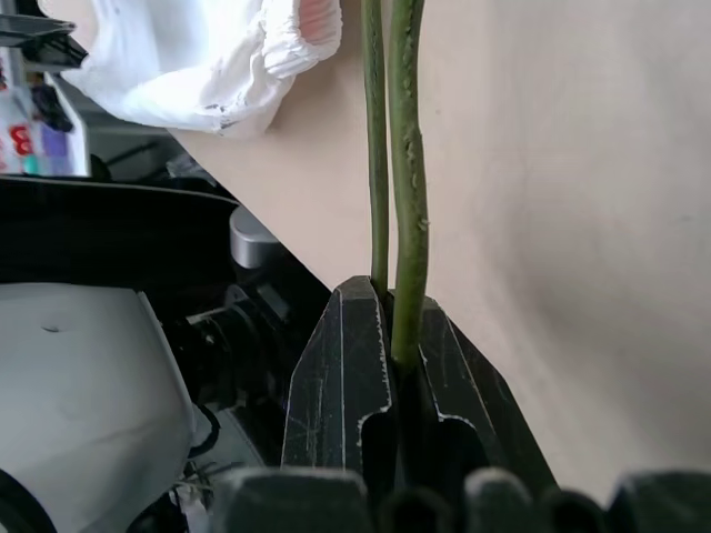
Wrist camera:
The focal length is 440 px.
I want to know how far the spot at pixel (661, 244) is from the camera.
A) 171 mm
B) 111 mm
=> B) 111 mm
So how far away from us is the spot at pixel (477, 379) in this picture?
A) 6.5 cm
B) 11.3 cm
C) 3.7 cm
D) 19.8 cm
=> A) 6.5 cm
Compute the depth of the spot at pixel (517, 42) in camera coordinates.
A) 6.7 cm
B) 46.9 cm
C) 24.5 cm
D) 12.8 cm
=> D) 12.8 cm
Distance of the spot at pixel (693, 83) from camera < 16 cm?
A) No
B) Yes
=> B) Yes
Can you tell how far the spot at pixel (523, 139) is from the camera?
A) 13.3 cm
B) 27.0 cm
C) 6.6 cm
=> A) 13.3 cm
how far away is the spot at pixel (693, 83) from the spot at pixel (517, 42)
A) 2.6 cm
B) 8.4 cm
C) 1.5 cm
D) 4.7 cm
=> D) 4.7 cm
